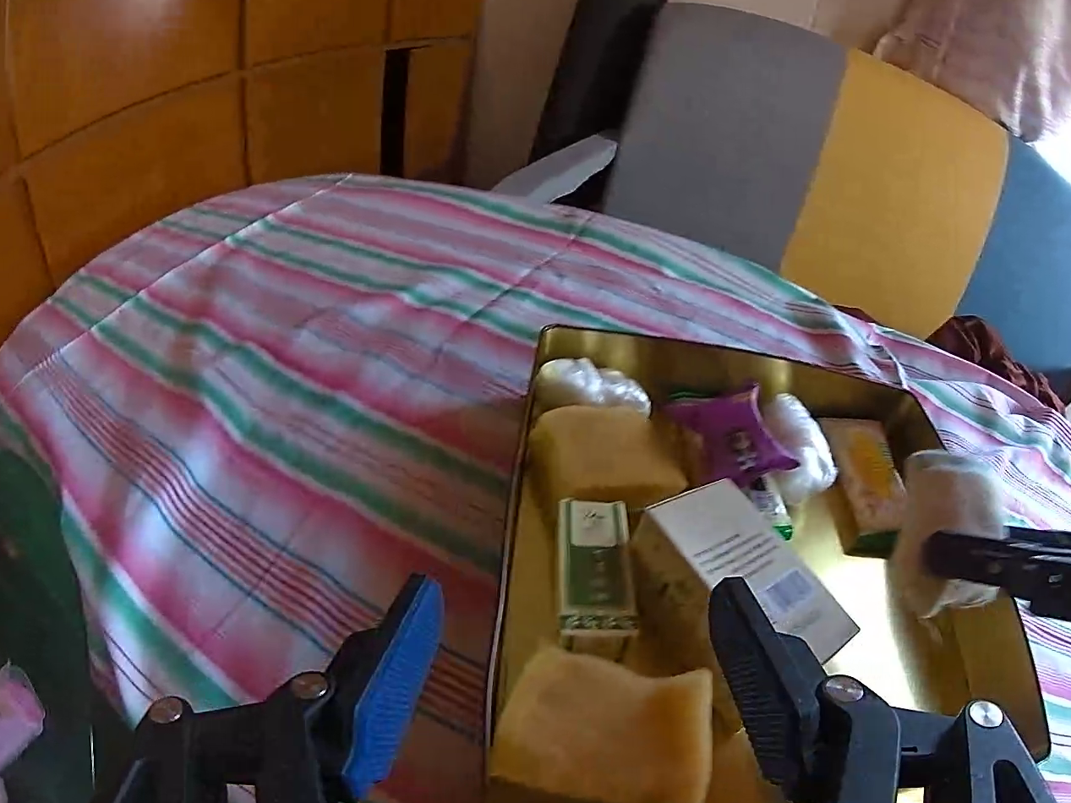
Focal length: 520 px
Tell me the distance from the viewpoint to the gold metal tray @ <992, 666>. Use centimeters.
20.6 centimeters

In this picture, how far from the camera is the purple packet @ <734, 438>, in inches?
10.5 inches

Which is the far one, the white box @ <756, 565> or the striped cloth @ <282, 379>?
the striped cloth

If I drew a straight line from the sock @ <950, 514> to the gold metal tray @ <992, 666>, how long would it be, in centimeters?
12.5 centimeters

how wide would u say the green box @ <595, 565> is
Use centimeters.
3.2 centimeters

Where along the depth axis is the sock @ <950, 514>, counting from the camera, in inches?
7.3 inches

